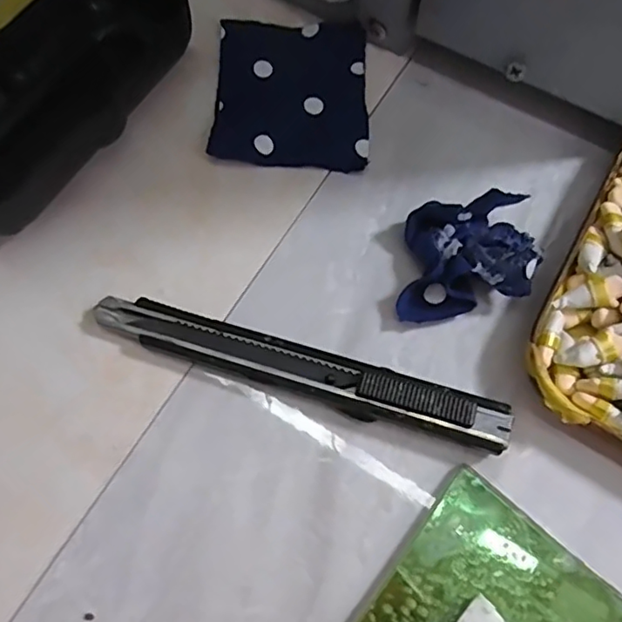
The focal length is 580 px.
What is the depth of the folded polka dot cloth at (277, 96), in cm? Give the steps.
Opposite edges: (210, 131), (369, 131)
Actual span across the view: about 6.2 cm
Apparent span = 369 - 210 = 159 px
Depth = focal length * actual span / apparent span = 580 * 6.2 / 159 = 22.6 cm
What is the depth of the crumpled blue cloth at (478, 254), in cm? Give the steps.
Opposite edges: (413, 255), (541, 256)
Actual span across the view: about 4.3 cm
Apparent span = sqrt((541 - 413)^2 + (256 - 255)^2) = 128 px
Depth = focal length * actual span / apparent span = 580 * 4.3 / 128 = 19.5 cm
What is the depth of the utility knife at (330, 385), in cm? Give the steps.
Opposite edges: (93, 312), (511, 433)
Actual span across the view: about 13.8 cm
Apparent span = sqrt((511 - 93)^2 + (433 - 312)^2) = 435 px
Depth = focal length * actual span / apparent span = 580 * 13.8 / 435 = 18.4 cm
